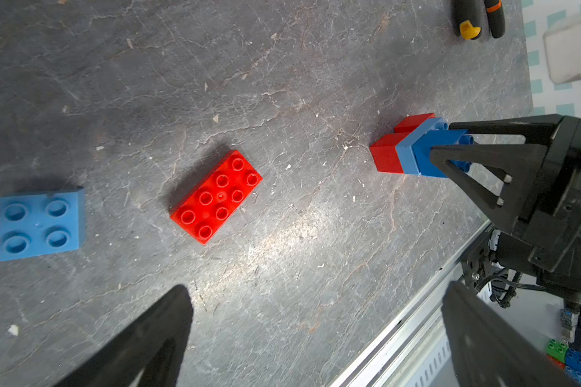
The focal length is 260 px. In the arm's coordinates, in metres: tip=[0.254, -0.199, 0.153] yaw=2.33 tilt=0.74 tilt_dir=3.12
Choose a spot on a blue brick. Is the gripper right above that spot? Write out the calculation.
Blue brick: pixel (41, 222)
Going straight down, the gripper lands at: (222, 225)
Gap right in the image ≈ -0.102 m
Gap up in the image ≈ 0.018 m
Image right, in the arm's axes = (cos(yaw), sin(yaw)) = (cos(2.33), sin(2.33)) = (-0.688, 0.725)
Image up, in the arm's axes = (-sin(yaw), cos(yaw)) = (-0.725, -0.688)
Move = gap right × image right + gap up × image up = -0.102 × (-0.688, 0.725) + 0.018 × (-0.725, -0.688) = (0.057, -0.086) m
Goal = tip + move = (0.254, -0.199) + (0.057, -0.086) = (0.311, -0.285) m
Distance to move = √(0.057² + (-0.086)²) = 0.103 m
Lined up (within 0.02 m)? 0.103 ≥ 0.02, so no
